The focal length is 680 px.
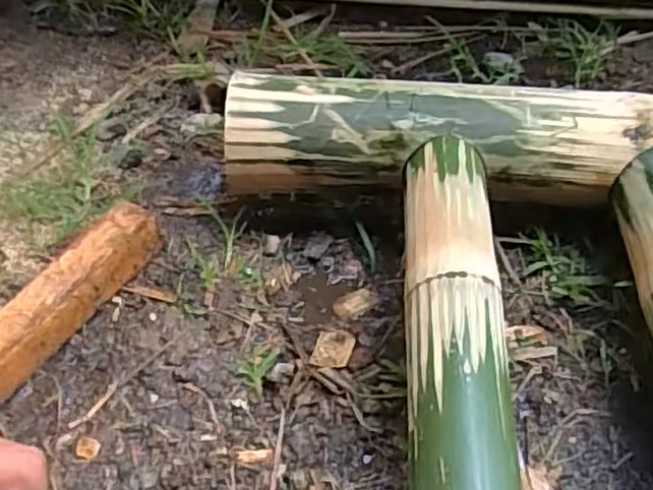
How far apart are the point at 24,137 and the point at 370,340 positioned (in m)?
0.440

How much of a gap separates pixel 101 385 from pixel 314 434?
6.68 inches

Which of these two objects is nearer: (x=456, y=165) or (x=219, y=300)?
(x=456, y=165)

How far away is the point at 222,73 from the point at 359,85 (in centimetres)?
24.0

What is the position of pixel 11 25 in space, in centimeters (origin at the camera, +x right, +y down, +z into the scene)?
(-39.8, -27.9, 88.0)

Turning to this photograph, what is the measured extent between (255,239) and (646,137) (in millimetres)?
345

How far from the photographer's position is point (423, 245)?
0.484m

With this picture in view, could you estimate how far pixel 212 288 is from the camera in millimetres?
595

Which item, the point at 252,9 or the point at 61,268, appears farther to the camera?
the point at 252,9

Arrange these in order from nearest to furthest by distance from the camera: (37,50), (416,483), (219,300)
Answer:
1. (416,483)
2. (219,300)
3. (37,50)

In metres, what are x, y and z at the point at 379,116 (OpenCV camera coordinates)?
(0.044, -0.106, 0.553)

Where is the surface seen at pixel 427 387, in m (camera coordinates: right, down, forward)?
(0.061, 0.085, 0.405)

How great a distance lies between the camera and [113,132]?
2.371 ft

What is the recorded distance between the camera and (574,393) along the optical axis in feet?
1.731

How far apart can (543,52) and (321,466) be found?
2.010 ft

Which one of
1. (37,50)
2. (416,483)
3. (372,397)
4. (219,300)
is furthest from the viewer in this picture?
(37,50)

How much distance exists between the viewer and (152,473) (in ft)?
1.602

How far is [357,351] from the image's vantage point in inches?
21.47

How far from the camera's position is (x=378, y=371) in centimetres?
52.9

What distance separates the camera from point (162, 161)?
0.704m

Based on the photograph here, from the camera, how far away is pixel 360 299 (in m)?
0.590

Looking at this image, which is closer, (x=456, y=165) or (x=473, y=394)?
(x=473, y=394)

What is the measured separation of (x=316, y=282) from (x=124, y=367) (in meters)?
0.172
